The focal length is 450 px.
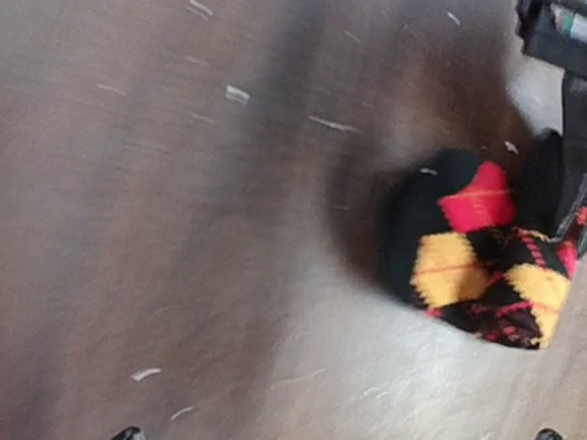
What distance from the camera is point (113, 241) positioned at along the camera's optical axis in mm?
178

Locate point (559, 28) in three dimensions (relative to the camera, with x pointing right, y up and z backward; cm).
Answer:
(8.8, 6.5, -12.2)

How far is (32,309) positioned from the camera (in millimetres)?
171

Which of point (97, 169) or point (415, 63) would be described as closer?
point (97, 169)

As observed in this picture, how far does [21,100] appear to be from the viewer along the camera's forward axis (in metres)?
0.180

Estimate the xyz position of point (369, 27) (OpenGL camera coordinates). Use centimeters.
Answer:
(3.6, 9.4, -20.2)

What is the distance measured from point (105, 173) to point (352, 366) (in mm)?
134

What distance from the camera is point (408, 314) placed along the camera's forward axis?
0.187 m

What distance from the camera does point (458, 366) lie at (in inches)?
7.36

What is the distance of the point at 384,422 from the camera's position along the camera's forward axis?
18.1 centimetres

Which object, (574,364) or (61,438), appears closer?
(61,438)

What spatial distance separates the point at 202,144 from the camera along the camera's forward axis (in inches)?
7.35

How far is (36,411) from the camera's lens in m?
0.165

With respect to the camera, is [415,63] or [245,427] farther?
[415,63]

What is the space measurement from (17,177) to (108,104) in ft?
0.174

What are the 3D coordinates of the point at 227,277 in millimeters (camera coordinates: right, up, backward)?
(-27, -23, -181)

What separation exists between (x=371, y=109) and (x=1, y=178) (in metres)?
0.172

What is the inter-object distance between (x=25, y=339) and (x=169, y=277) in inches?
2.89

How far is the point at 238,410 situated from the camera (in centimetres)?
17.5

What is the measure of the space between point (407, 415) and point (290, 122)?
0.139m
